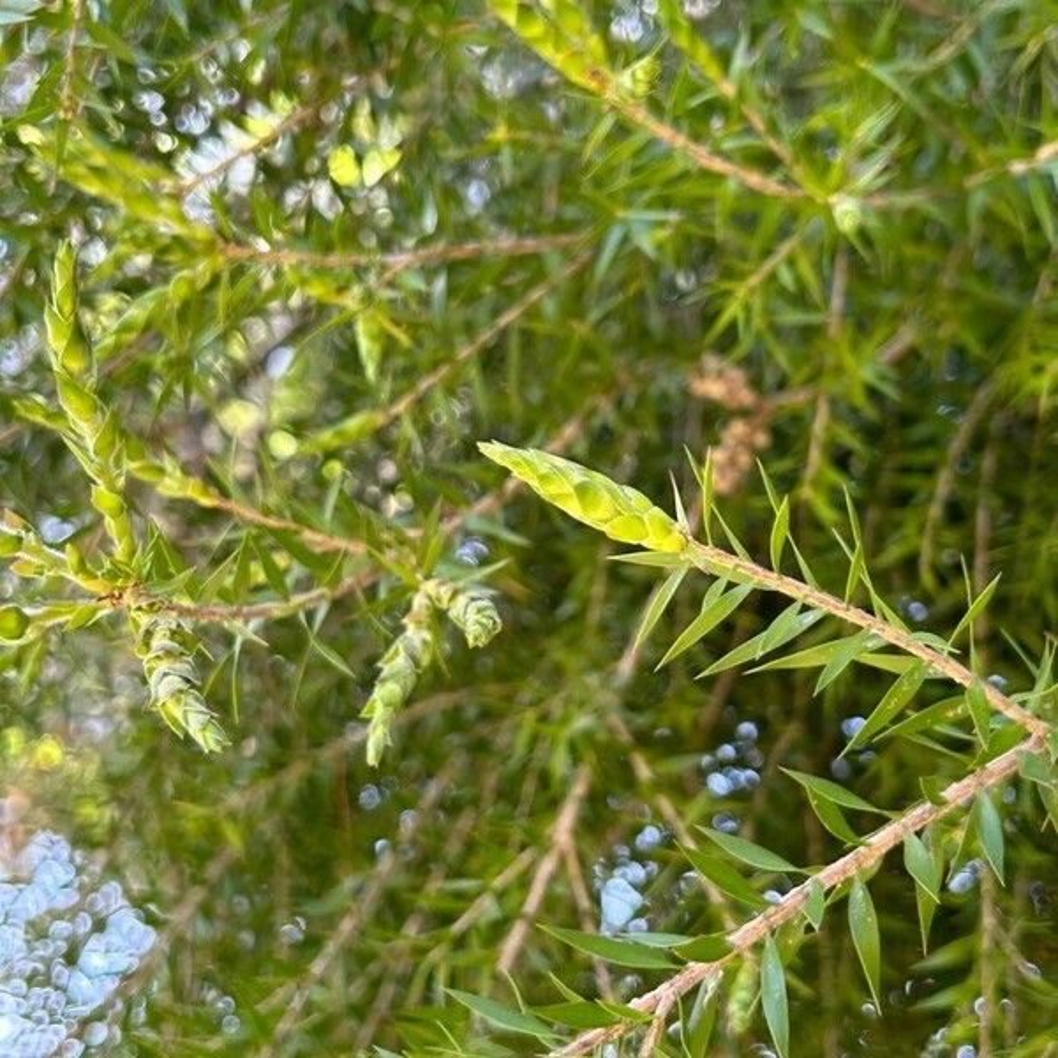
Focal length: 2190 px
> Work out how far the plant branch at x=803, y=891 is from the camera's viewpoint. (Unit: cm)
23.3
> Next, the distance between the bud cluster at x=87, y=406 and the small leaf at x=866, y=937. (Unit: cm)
10.2
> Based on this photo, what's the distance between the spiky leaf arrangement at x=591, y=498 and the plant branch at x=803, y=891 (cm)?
5.1
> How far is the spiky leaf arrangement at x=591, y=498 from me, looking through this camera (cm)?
21.5
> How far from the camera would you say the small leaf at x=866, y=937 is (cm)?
23.3
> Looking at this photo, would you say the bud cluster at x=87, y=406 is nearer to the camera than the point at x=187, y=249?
yes
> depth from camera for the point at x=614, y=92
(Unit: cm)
27.5
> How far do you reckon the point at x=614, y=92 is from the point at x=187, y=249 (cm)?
6.3
